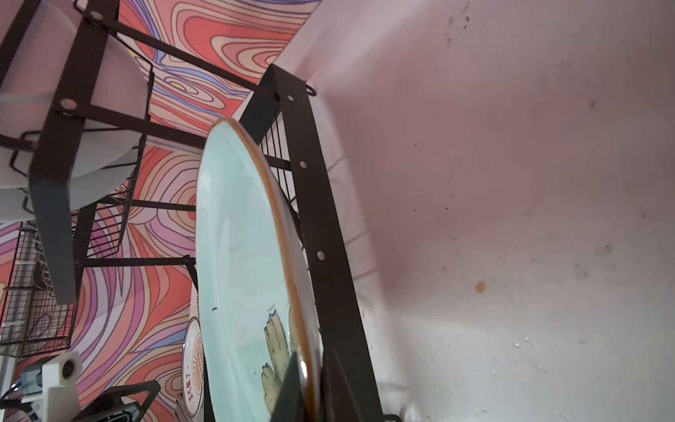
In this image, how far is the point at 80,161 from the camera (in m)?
0.161

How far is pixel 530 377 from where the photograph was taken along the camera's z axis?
163mm

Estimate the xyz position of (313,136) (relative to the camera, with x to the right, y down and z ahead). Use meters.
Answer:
(-0.030, -0.080, 0.302)

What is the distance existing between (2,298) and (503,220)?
94.3 centimetres

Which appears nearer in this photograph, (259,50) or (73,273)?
(73,273)

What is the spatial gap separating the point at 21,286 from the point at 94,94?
27.66 inches

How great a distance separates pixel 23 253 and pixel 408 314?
0.854 meters

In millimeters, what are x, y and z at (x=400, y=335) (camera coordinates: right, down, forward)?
(50, 96, 220)

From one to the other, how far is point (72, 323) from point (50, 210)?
0.602m

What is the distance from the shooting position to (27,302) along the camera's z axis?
20.71 inches

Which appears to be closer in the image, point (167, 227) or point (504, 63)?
point (504, 63)

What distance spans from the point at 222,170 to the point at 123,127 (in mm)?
83

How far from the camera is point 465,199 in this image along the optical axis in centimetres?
20.4

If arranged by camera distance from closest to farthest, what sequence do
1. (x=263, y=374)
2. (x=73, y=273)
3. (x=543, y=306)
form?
(x=263, y=374)
(x=543, y=306)
(x=73, y=273)

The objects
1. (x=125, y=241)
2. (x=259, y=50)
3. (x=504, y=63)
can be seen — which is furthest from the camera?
(x=125, y=241)

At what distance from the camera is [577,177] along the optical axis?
16.3 cm

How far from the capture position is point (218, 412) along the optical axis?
0.600ft

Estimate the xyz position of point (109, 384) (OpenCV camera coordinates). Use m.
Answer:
(-0.609, 0.434, 0.623)

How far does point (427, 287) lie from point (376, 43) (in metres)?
0.242

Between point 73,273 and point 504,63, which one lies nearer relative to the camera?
point 504,63

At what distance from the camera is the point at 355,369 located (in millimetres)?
197

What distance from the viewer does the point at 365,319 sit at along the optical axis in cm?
24.8

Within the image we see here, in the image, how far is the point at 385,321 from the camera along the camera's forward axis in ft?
0.760
